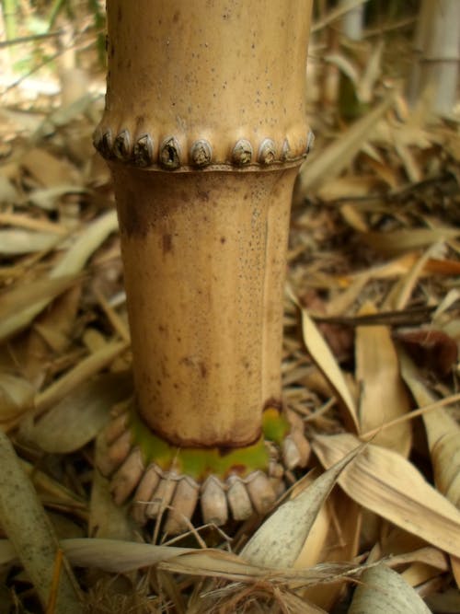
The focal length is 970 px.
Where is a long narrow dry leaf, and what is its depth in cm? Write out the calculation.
Location: (190, 561)
Endpoints: (63, 550), (359, 572)
Apparent span = √((359 - 63)² + (572 - 550)²) = 297 px
Real span ≈ 8.0 cm
Distance = focal length × real span / apparent span = 970 × 8.0 / 297 = 26.1 cm
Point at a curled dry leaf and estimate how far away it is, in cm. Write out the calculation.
Location: (381, 385)
Endpoints: (364, 306), (394, 449)
Apparent span = √((394 - 364)² + (449 - 306)²) = 146 px
Real span ≈ 5.4 cm
Distance = focal length × real span / apparent span = 970 × 5.4 / 146 = 35.9 cm
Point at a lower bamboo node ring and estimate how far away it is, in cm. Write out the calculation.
Location: (200, 472)
Endpoints: (104, 474), (306, 463)
Apparent span = √((306 - 104)² + (474 - 463)²) = 202 px
Real span ≈ 6.2 cm
Distance = focal length × real span / apparent span = 970 × 6.2 / 202 = 29.8 cm
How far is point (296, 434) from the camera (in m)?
0.314
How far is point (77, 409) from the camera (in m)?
0.333
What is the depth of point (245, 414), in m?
0.295
